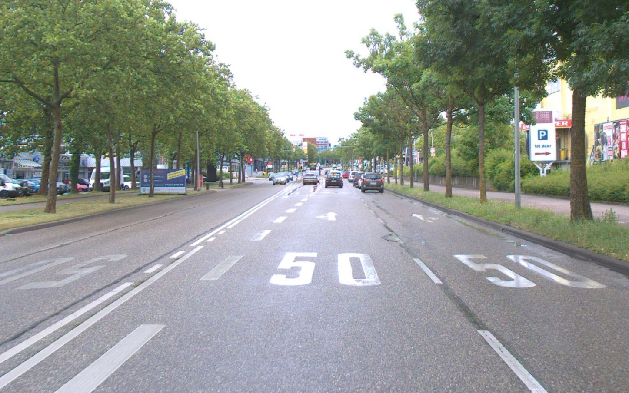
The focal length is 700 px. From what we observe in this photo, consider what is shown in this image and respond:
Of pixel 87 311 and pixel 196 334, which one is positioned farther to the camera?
pixel 87 311

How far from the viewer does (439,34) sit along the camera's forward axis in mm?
17119

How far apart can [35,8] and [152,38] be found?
6299 mm

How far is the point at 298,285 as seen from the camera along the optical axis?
31.7ft

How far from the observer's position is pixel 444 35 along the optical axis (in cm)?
1573

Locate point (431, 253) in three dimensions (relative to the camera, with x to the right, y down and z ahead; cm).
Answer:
(227, 105, 1357)

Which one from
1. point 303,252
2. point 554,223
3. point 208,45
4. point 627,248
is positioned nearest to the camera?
point 627,248

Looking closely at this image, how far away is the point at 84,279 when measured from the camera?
10.5 meters

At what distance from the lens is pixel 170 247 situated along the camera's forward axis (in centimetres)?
1471

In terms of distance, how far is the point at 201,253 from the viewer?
1348cm

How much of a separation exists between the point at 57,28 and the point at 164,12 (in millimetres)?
5879

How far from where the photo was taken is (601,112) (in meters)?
56.4

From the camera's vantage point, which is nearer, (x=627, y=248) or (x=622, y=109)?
(x=627, y=248)

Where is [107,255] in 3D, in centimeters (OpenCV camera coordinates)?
(-394, 108, 1365)

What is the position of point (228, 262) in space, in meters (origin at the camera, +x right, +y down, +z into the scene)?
(-1.43, 1.06, 11.94)

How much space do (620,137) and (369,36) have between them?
19.4 metres

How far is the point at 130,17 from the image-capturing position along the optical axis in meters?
29.0

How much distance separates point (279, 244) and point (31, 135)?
1483 inches

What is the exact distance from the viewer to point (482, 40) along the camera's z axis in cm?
1612

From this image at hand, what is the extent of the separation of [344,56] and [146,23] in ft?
58.9

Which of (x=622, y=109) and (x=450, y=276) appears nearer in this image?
(x=450, y=276)

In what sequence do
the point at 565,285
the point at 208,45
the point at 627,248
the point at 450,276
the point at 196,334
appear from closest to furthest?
1. the point at 196,334
2. the point at 565,285
3. the point at 450,276
4. the point at 627,248
5. the point at 208,45

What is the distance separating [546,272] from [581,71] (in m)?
4.98
